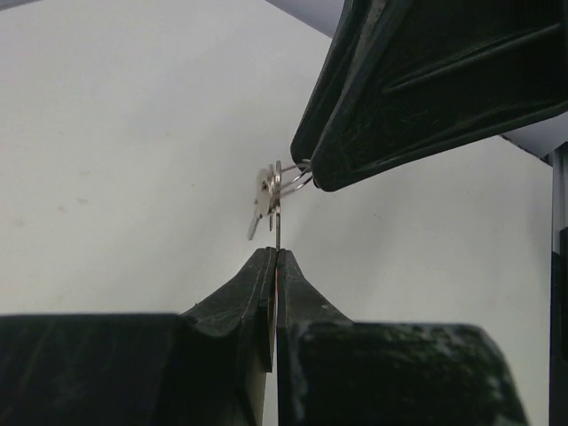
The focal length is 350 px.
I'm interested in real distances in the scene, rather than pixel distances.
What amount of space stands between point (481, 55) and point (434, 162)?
0.381 m

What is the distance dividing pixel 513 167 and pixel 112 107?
533 mm

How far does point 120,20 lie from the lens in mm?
447

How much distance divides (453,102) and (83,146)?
0.327 meters

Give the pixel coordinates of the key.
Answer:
(277, 232)

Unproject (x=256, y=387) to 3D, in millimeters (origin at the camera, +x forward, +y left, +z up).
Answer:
(84, 8, -42)

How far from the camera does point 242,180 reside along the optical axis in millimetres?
352

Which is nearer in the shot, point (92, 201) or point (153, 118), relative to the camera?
point (92, 201)

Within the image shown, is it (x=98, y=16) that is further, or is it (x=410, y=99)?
(x=98, y=16)

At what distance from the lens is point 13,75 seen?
0.348 m

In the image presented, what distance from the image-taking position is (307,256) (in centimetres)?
32.2

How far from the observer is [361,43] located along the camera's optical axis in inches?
4.27

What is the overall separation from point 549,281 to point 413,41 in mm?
409

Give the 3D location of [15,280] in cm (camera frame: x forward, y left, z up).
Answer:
(24.5, 19.4, -4.5)

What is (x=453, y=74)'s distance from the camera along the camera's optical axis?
103 mm

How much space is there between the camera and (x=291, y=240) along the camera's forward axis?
0.327 meters

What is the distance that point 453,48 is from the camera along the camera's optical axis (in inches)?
3.94

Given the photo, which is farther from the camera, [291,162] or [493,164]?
[493,164]
